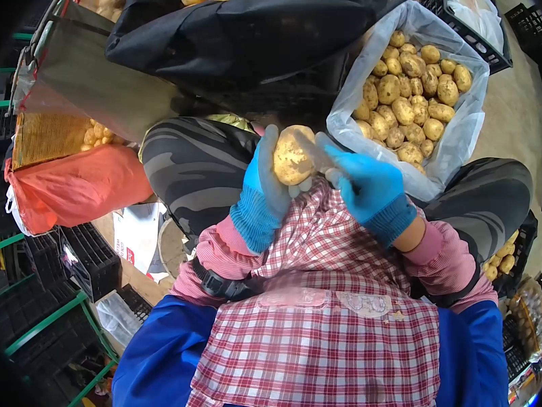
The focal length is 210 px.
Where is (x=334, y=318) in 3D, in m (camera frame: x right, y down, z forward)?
(0.059, 0.110, 0.170)

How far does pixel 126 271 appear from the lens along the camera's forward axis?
104.2 centimetres

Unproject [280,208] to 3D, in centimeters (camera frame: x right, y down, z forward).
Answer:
(1.3, 0.7, 28.7)

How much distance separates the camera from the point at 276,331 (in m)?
0.165

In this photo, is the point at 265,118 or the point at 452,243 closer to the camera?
the point at 452,243

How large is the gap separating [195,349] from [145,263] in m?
1.025

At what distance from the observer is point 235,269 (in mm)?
292

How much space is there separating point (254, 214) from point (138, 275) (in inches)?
44.75

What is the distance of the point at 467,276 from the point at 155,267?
0.984 meters

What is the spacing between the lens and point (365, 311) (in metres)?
0.174

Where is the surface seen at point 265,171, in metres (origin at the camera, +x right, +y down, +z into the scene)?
(-0.008, -0.040, 0.260)

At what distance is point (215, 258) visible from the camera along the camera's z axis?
0.912ft

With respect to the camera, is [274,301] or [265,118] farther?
[265,118]

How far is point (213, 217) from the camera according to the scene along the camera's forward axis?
0.309 metres

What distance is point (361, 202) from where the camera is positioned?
23.5 cm

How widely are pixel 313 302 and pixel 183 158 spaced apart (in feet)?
0.818

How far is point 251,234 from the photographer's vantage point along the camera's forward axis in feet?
0.901

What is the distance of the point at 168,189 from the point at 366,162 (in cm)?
27.8

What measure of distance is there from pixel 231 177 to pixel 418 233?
28.0 cm

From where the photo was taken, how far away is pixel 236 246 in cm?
28.5
